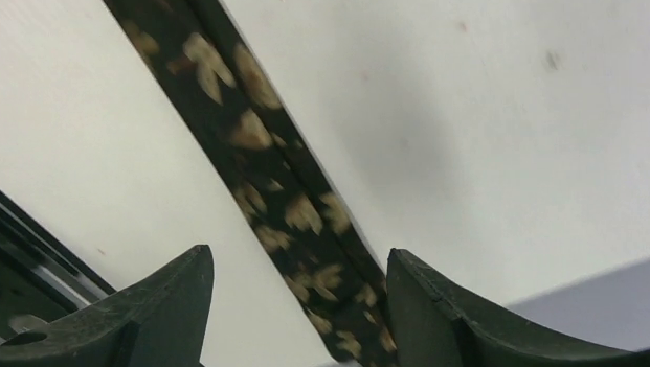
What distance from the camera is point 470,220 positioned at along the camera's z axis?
0.30 metres

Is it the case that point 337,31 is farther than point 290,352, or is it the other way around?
point 290,352

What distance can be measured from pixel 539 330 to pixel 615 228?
0.28m

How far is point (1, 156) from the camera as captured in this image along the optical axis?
0.846 ft

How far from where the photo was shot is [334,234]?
28.8 cm

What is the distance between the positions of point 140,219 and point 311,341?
16.9 cm

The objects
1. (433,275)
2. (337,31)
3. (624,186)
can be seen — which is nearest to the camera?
(433,275)

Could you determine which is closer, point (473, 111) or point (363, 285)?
point (473, 111)

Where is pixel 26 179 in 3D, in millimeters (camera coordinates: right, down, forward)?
(-182, -3, 268)

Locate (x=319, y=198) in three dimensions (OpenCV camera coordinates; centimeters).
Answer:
(-0.3, 0.9, 27.4)

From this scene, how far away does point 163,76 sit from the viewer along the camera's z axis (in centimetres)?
22.4

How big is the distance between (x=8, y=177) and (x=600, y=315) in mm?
426

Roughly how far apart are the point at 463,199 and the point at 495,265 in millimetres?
68

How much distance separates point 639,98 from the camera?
25.5 cm

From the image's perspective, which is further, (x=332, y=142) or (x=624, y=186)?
(x=624, y=186)

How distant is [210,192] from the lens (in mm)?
279

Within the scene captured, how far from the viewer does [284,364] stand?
1.248 ft

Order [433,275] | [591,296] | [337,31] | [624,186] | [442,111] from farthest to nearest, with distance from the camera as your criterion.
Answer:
[591,296] > [624,186] > [442,111] > [337,31] > [433,275]

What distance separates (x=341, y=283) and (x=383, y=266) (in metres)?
0.03

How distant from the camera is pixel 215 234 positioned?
298 millimetres

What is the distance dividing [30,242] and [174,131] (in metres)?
0.14

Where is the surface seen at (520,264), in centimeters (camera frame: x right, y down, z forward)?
(13.8, 5.7, 32.3)

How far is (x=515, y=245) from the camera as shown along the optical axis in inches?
12.33
